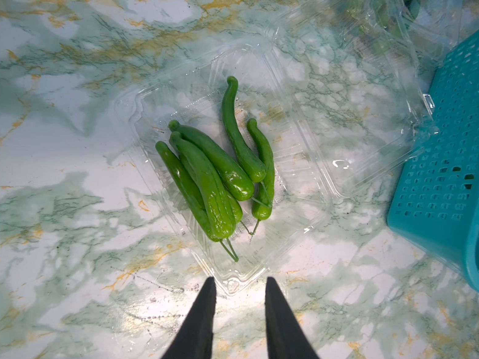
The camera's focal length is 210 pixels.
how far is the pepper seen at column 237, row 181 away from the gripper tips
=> 104 millimeters from the fingertips.
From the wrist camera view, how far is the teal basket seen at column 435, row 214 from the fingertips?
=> I'd put it at 247 millimeters.
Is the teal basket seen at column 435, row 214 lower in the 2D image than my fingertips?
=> No.
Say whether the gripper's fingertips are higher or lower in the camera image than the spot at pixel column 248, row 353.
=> The gripper's fingertips are higher in the camera image.
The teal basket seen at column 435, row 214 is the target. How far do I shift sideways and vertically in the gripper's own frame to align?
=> You'd move 213 millimeters to the right and 49 millimeters down.
